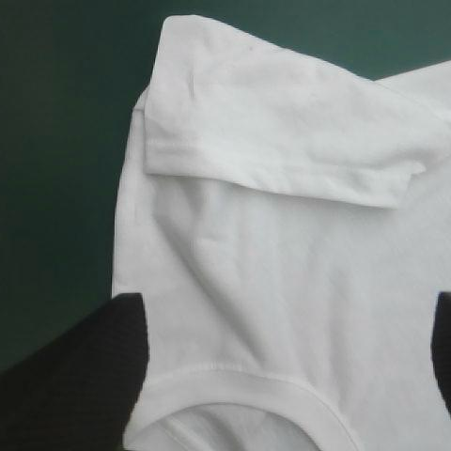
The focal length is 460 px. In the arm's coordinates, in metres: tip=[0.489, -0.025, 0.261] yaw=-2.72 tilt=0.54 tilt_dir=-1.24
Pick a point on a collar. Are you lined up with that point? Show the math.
Collar: pixel (247, 395)
Where the gripper would land: (278, 299)
Gap right in the picture ≈ -0.020 m
Gap up in the picture ≈ -0.057 m
Picture right, in the arm's axes = (cos(yaw), sin(yaw)) = (cos(-2.72), sin(-2.72)) = (-0.912, -0.409)
Picture up, in the arm's axes = (-sin(yaw), cos(yaw)) = (0.409, -0.912)
Move = gap right × picture right + gap up × picture up = -0.020 × (-0.912, -0.409) + (-0.057) × (0.409, -0.912) = (-0.005, 0.060) m
Goal = tip + move = (0.489, -0.025) + (-0.005, 0.060) = (0.484, 0.035) m
Distance to move = √((-0.005)² + 0.060²) = 0.060 m
Lined up (within 0.02 m)? 0.060 ≥ 0.02, so no
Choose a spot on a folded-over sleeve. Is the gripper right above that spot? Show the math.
Folded-over sleeve: pixel (283, 140)
Where the gripper would land: (278, 299)
Gap right in the picture ≈ 0.005 m
Gap up in the picture ≈ 0.105 m
Picture right, in the arm's axes = (cos(yaw), sin(yaw)) = (cos(-2.72), sin(-2.72)) = (-0.912, -0.409)
Picture up, in the arm's axes = (-sin(yaw), cos(yaw)) = (0.409, -0.912)
Move = gap right × picture right + gap up × picture up = 0.005 × (-0.912, -0.409) + 0.105 × (0.409, -0.912) = (0.038, -0.098) m
Goal = tip + move = (0.489, -0.025) + (0.038, -0.098) = (0.527, -0.123) m
Distance to move = √(0.038² + (-0.098)²) = 0.105 m
Lined up (within 0.02 m)? 0.105 ≥ 0.02, so no
